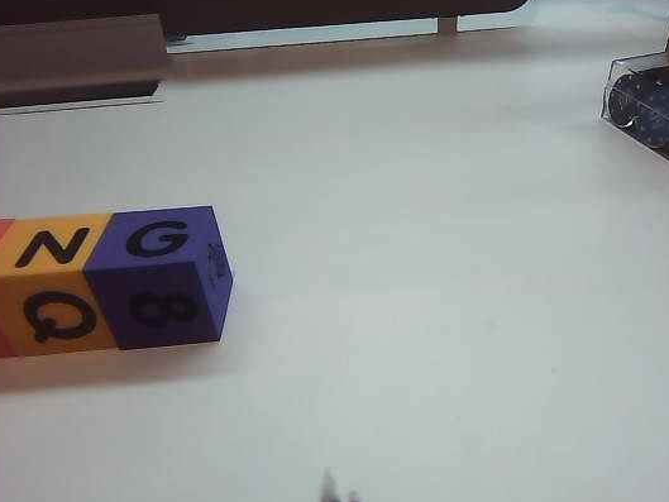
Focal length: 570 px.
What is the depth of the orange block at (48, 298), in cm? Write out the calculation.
Real size ≈ 6.8 cm
Edges: (46, 219), (51, 353)
Apparent size = √((51 − 46)² + (353 − 219)²) = 134 px
Depth = focal length × real size / apparent size = 570 × 6.8 / 134 = 28.9 cm
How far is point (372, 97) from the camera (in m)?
0.55
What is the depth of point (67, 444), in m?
0.25
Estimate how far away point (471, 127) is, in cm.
49.0
